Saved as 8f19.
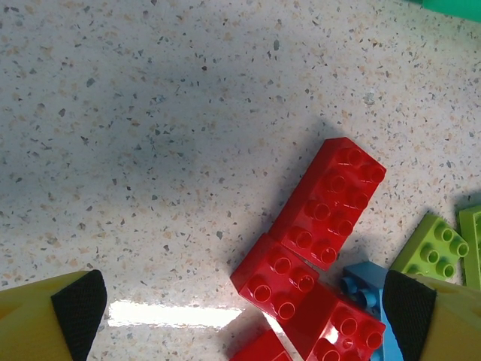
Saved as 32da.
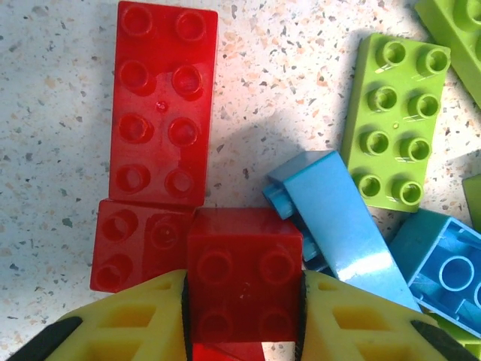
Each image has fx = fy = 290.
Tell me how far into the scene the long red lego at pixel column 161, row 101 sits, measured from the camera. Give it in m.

approx. 0.094 m

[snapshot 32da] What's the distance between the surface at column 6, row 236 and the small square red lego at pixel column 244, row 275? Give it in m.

approx. 0.098 m

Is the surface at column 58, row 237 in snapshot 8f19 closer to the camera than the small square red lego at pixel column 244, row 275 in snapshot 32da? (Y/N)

N

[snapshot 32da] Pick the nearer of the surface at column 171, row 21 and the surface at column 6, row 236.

the surface at column 171, row 21

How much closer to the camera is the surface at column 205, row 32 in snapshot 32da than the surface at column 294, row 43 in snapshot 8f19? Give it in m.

0.066 m

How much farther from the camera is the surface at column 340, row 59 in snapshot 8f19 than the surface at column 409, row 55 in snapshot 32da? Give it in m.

0.058 m

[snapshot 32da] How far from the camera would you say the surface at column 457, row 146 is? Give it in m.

approx. 0.121 m

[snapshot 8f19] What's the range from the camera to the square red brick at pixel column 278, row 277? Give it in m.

approx. 0.144 m

